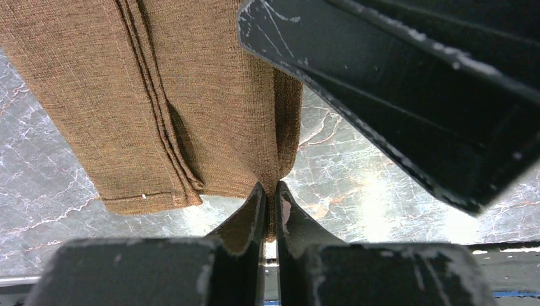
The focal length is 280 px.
The camera's distance to point (376,51) comes out to 6.2 centimeters.
From point (195,70) to point (49,22) it is 7.4 centimeters.
Measured from the camera, point (370,90) is 6.8 centimeters away.
Along the camera's viewing axis, point (113,104) is 15.9 centimeters out.
From the viewpoint of this photo, point (498,233) is 21.3 centimeters away.
